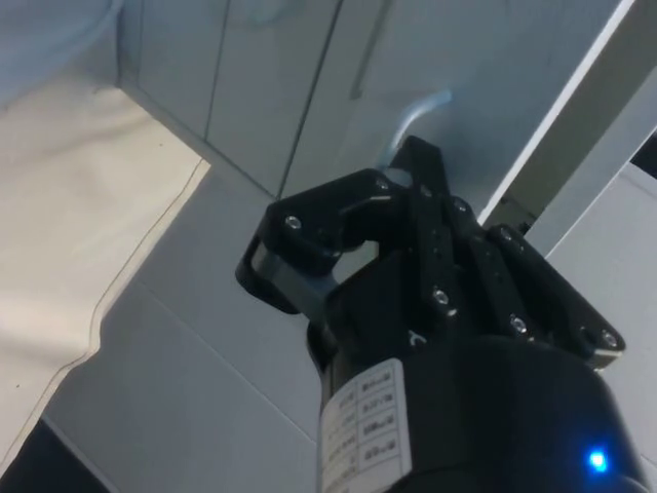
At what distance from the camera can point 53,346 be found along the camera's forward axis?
2.214 feet

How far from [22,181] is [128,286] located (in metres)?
0.985

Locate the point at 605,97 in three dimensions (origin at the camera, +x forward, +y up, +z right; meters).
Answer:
(0.281, 0.072, 0.122)

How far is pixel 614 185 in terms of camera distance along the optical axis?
1.150 m

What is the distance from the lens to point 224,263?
4.491 ft

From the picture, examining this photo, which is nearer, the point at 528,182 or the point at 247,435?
the point at 528,182

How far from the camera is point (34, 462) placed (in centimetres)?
147.5

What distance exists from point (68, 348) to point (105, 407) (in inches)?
32.83

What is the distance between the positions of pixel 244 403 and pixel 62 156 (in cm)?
92.5

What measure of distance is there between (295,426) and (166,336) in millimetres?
358

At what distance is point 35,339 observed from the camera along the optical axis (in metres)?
0.644

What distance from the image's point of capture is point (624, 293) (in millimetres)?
1148

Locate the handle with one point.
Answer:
(410,118)

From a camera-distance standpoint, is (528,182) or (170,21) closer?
(528,182)

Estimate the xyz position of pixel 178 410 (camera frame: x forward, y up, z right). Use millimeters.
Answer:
(1396, -340, -340)

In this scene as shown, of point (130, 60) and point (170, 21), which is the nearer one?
point (170, 21)

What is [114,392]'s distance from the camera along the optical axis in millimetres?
1451

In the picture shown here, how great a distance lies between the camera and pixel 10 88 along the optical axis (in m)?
0.425
